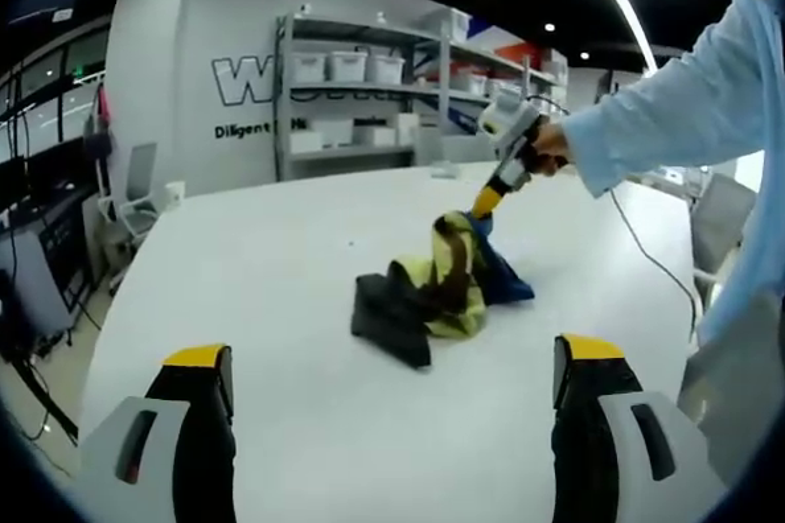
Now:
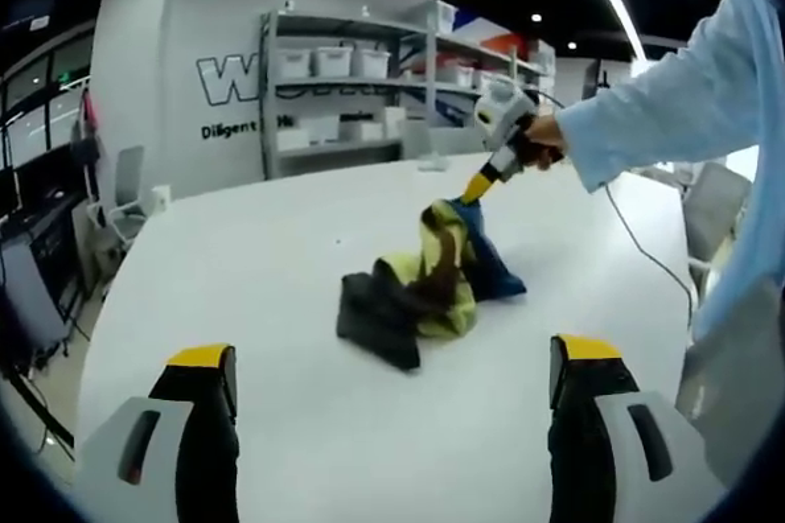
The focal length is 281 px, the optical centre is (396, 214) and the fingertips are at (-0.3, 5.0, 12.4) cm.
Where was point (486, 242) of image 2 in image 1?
[496, 250]
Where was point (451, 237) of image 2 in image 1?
[462, 244]
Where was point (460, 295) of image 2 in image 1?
[470, 299]
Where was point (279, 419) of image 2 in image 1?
[290, 412]
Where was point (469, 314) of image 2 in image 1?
[479, 317]
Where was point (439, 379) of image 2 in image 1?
[448, 378]
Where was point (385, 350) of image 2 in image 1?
[397, 349]
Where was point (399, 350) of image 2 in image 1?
[411, 349]
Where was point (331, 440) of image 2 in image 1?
[341, 434]
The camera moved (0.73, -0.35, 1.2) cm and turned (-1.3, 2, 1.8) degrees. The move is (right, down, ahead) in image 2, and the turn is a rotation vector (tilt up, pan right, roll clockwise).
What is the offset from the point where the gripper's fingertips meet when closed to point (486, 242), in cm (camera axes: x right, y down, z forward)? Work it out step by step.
Same point in image 1: (496, 250)
Lens distortion: small
With the camera's turn undone = (496, 250) rotated by (1.3, -2, -1.8) degrees = (486, 240)
Shift in y = 240 − 242 = -2 px, too small to triangulate
Depth by eye ≈ 34.8 cm
Right of the camera ≈ 11.7 cm
Down from the camera ≈ 3.6 cm
From the fingertips = (right, down, depth) − fingertips = (11.7, 3.6, 34.8) − (-0.3, 5.0, 12.4) = (12.0, -1.4, 22.4) cm
Would closing now pinch that exact spot? no
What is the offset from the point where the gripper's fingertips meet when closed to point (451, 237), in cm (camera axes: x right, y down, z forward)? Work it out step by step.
Same point in image 1: (462, 244)
Lens distortion: small
With the camera's turn undone = (462, 244) rotated by (1.3, -2, -1.8) degrees = (452, 235)
Shift in y = 235 − 237 = -2 px, too small to triangulate
Depth by eye ≈ 33.2 cm
Right of the camera = (x − centre x) × depth ÷ focal length = (451 − 396) × 33.2 ÷ 281 = 6.5 cm
Down from the camera = (y − centre y) × depth ÷ focal length = (237 − 214) × 33.2 ÷ 281 = 2.7 cm
From the fingertips = (right, down, depth) − fingertips = (6.5, 2.7, 33.2) − (-0.3, 5.0, 12.4) = (6.8, -2.3, 20.8) cm
Would closing now pinch that exact spot? no
